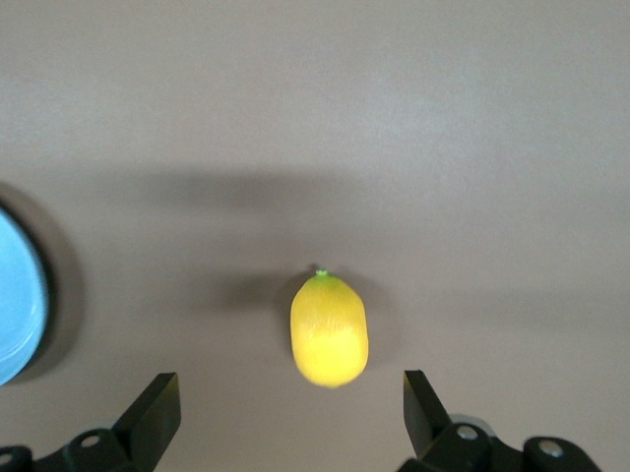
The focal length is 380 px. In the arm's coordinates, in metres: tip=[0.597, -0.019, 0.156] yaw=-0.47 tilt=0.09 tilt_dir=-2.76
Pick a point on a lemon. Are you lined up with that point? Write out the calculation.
Lemon: pixel (329, 329)
Going straight down, the gripper lands at: (311, 287)
Error right in the picture ≈ 0.014 m
Error up in the picture ≈ -0.022 m
Picture right, in the arm's axes = (cos(yaw), sin(yaw)) = (cos(-0.47), sin(-0.47)) = (0.892, -0.453)
Picture up, in the arm's axes = (-sin(yaw), cos(yaw)) = (0.453, 0.892)
Move = error right * picture right + error up * picture up = 0.014 * (0.892, -0.453) + (-0.022) * (0.453, 0.892) = (0.003, -0.026) m
Target = tip + move = (0.597, -0.019) + (0.003, -0.026) = (0.600, -0.045) m
Length of the move = sqrt(0.003^2 + (-0.026)^2) = 0.026 m
Lined up (within 0.02 m)? 0.026 >= 0.02, so no
